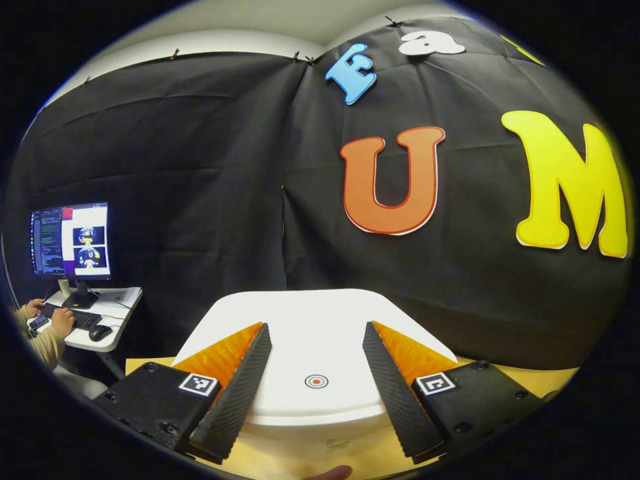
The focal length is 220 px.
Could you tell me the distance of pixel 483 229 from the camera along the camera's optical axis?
32.0cm

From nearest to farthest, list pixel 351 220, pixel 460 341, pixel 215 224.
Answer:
pixel 460 341 < pixel 351 220 < pixel 215 224

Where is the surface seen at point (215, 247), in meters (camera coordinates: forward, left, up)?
(0.718, 0.387, -0.029)

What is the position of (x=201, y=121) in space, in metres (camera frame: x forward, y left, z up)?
(0.602, 0.451, 0.521)

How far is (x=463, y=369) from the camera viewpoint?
0.063 metres

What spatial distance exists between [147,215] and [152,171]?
0.193m

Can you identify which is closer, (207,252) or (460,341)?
(460,341)

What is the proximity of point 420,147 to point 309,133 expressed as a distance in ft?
1.349

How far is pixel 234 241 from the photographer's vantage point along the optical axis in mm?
727

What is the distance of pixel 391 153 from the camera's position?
1.525 ft

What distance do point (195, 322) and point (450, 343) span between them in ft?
3.018

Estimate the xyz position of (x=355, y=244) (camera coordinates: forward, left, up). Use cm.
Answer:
(55.8, -9.4, -1.3)

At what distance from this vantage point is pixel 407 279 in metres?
0.457

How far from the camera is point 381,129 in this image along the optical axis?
1.577ft

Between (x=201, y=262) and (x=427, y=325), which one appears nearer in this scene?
(x=427, y=325)

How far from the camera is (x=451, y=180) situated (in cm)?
36.1

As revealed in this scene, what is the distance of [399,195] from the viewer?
0.460 metres

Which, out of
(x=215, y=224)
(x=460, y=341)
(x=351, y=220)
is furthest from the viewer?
(x=215, y=224)

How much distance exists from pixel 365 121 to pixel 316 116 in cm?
22.1

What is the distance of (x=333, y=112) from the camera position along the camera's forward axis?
60.6 cm

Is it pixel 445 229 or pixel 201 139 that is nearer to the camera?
pixel 445 229

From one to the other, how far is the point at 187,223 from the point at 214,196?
15.5 centimetres

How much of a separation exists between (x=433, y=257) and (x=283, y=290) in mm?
557
